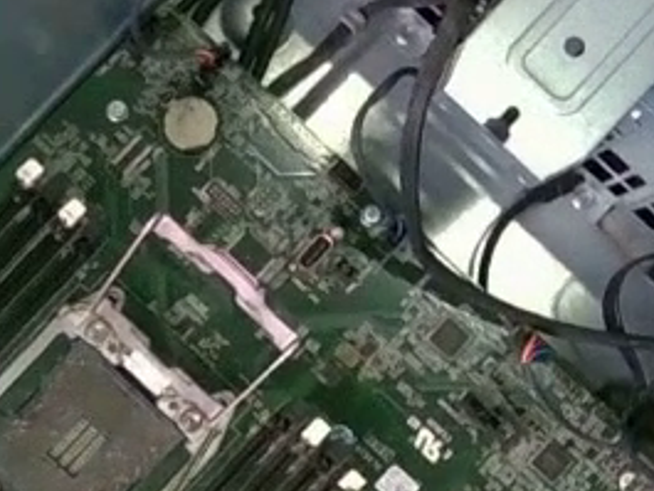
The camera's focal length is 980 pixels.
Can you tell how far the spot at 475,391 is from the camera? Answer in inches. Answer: Approximately 14.5 inches.
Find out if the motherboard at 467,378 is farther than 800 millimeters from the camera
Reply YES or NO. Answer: NO
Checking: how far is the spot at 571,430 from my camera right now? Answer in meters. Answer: Around 0.365 meters.
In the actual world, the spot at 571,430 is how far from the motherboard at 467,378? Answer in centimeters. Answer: That's roughly 4.1 centimeters.
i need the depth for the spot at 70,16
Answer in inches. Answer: 12.1 inches from the camera.
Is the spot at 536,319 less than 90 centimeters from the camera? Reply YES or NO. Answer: YES
